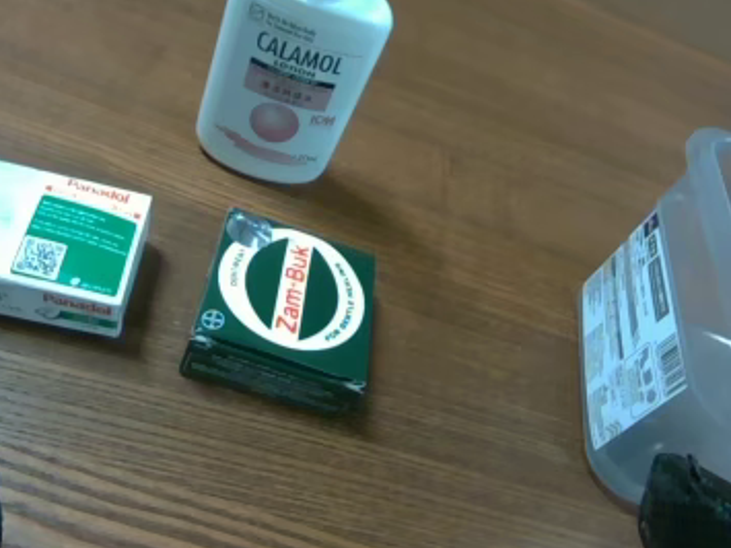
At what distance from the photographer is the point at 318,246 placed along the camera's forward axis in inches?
10.26

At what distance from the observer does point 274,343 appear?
0.224 metres

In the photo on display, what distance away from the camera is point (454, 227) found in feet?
1.105

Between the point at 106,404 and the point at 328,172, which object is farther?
the point at 328,172

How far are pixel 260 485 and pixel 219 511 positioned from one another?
0.016m

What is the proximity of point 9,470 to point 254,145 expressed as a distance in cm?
15.8

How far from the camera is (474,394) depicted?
278mm

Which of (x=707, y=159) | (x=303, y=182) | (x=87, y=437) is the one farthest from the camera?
(x=303, y=182)

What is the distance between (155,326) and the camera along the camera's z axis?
0.242 meters

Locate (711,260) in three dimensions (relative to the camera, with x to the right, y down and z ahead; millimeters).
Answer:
(117, -5, 234)

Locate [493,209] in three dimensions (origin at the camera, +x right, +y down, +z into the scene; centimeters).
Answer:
(6.7, -3.5, 35.7)

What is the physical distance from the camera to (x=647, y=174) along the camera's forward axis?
1.443 ft

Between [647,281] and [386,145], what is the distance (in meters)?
0.150

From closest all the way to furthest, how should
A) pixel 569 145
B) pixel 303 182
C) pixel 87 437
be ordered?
1. pixel 87 437
2. pixel 303 182
3. pixel 569 145

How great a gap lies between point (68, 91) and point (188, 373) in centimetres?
15.3

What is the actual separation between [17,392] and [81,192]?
0.232 ft

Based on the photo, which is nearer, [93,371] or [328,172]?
[93,371]

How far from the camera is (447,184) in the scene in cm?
35.6

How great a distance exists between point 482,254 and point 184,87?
0.170 metres

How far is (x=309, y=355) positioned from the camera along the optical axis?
8.92 inches

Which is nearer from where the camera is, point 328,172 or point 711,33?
point 328,172

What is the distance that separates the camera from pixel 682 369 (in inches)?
9.10

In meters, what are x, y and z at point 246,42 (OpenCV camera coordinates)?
(-0.046, -0.089, 0.251)
